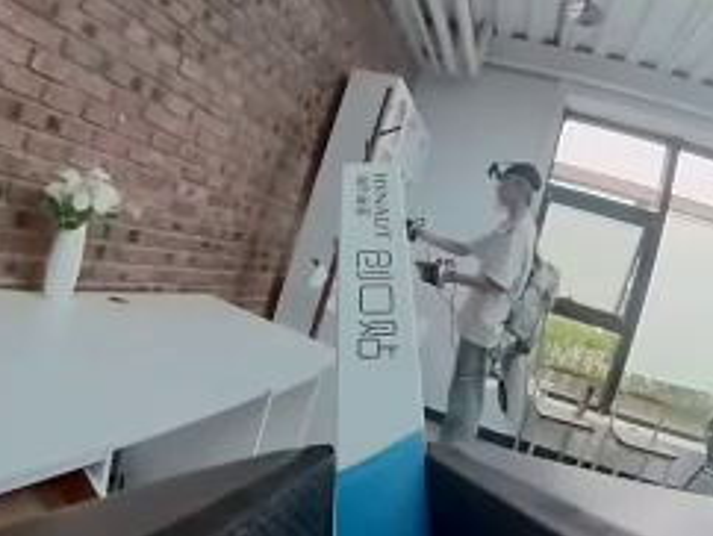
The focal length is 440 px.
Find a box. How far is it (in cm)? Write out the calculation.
Location: (375, 390)
Edge pixels: (338, 402), (420, 397)
Apparent size = √((420 - 338)² + (402 - 397)²) = 82 px
True size ≈ 2.0 cm
Depth = focal length × true size / apparent size = 440 × 2.0 / 82 = 10.7 cm
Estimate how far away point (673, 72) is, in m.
2.898
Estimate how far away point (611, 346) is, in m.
3.107
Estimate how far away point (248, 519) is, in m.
0.067
